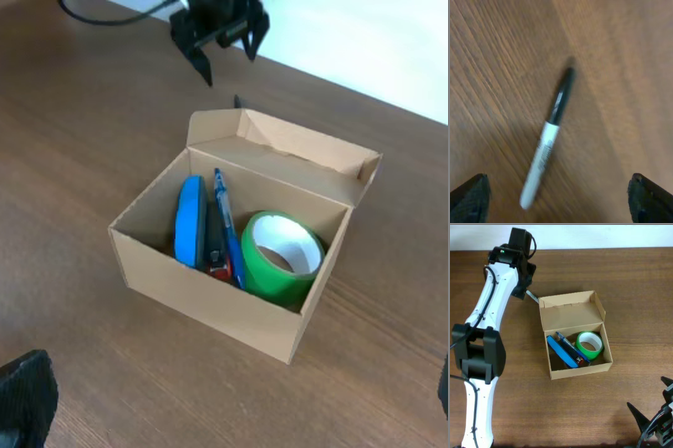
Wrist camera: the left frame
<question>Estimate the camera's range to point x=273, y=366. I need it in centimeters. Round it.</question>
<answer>39 centimetres</answer>
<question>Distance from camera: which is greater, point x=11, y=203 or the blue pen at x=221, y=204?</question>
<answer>Point x=11, y=203</answer>
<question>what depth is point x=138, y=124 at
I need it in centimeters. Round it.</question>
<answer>64 centimetres</answer>
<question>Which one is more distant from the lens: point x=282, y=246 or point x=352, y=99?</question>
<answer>Point x=352, y=99</answer>
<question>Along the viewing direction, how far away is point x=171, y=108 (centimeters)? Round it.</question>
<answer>67 centimetres</answer>
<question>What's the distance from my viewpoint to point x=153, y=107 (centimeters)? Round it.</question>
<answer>68 centimetres</answer>
